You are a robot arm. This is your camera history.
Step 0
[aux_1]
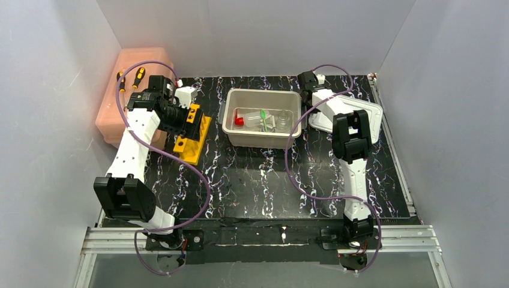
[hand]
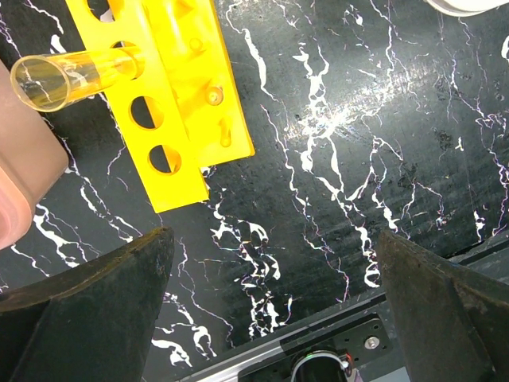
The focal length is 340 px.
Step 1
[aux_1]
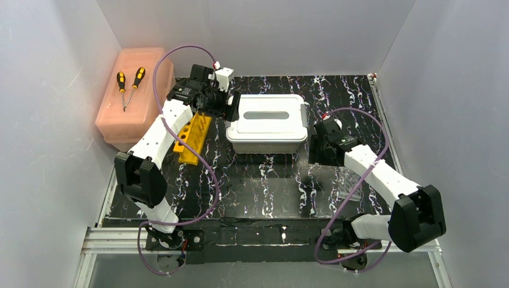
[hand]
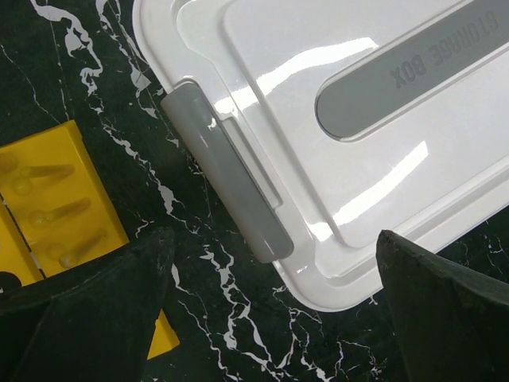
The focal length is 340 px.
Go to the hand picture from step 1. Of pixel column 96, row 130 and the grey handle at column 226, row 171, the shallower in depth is the grey handle at column 226, row 171.
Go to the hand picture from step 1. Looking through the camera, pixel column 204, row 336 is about 14.1 in away.
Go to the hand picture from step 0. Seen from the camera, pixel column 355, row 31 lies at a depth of 11.4 in.
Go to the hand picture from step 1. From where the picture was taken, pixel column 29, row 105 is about 12.3 in away.
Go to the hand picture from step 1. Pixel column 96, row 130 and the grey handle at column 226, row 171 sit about 7.5 in from each other.
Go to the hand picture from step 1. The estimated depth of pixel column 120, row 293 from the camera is 4.0 in.
